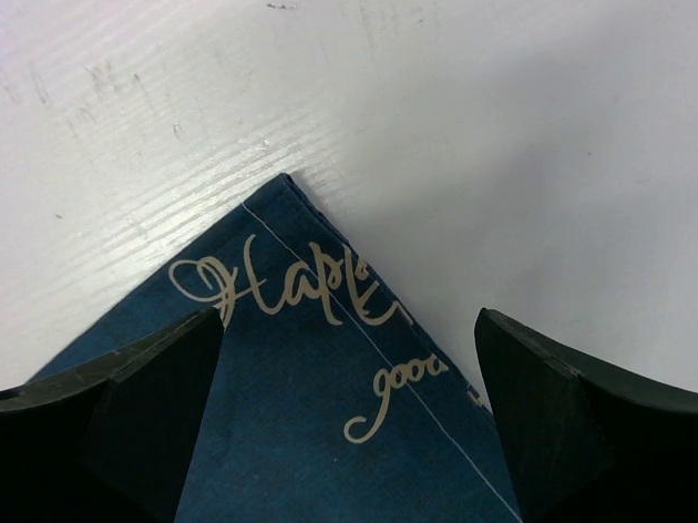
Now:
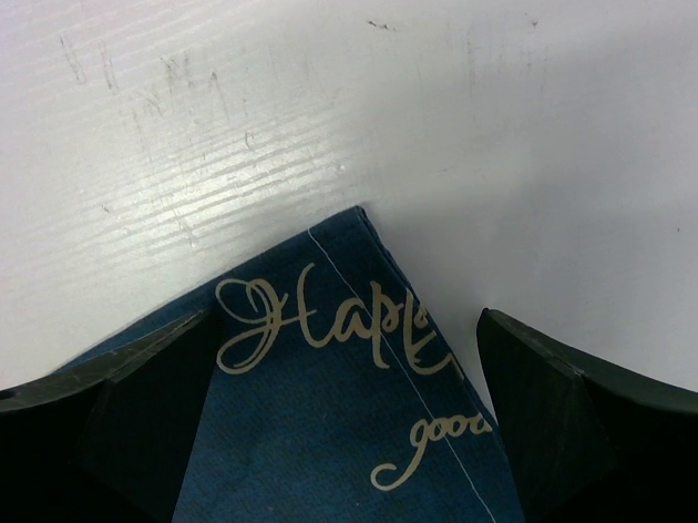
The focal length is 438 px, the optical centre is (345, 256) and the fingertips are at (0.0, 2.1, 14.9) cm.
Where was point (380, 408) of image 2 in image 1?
[341, 364]
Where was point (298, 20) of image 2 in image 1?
[204, 13]
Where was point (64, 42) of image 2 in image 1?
out of view
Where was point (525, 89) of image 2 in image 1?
[422, 43]
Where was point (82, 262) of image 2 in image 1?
[46, 269]
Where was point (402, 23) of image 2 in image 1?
[298, 1]
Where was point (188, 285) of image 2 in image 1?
[145, 274]
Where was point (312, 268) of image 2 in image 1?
[253, 239]
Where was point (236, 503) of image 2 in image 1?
[224, 476]
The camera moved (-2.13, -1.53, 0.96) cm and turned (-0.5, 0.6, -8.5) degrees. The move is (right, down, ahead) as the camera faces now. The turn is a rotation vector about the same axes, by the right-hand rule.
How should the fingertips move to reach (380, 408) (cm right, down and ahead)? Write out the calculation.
Same point in image 1: (341, 364)
Lens distortion: small
With the camera's turn undone = (341, 364) rotated by (0.5, -0.6, 8.5) degrees = (321, 358)
Shift in x = 321 - 380 = -59 px
Pixels from centre = 321 - 345 = -24 px
Depth = (focal length * move right - pixels from centre * move ahead) / shift = (438 * (-2.13) - (-24) * 0.96) / (-59) = (-932.94 - (-23.04)) / (-59) = -909.9 / (-59) = 15.4 cm
Right of the camera = (x - centre x) * depth / focal length = (380 - 345) * 15.4 / 438 = 1.2 cm
Down from the camera = (y - centre y) * depth / focal length = (408 - 256) * 15.4 / 438 = 5.3 cm
From the fingertips = (right, down, depth) - fingertips = (1.2, 5.3, 15.4) - (0.0, 2.1, 14.9) = (1.2, 3.2, 0.5) cm
Between the fingers? no
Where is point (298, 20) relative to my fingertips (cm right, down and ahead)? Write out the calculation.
Same point in image 1: (204, 13)
Lens distortion: small
With the camera's turn undone = (204, 13) rotated by (0.5, -0.6, 8.5) degrees = (236, -11)
Shift in x = 236 - 298 = -62 px
Pixels from centre = 236 - 345 = -109 px
Depth = (focal length * move right - pixels from centre * move ahead) / shift = (438 * (-2.13) - (-109) * 0.96) / (-62) = (-932.94 - (-104.64)) / (-62) = -828.3 / (-62) = 13.4 cm
Right of the camera = (x - centre x) * depth / focal length = (298 - 345) * 13.4 / 438 = -1.4 cm
Down from the camera = (y - centre y) * depth / focal length = (20 - 256) * 13.4 / 438 = -7.2 cm
From the fingertips = (right, down, depth) - fingertips = (-1.4, -7.2, 13.4) - (0.0, 2.1, 14.9) = (-1.4, -9.3, -1.5) cm
Between the fingers? no
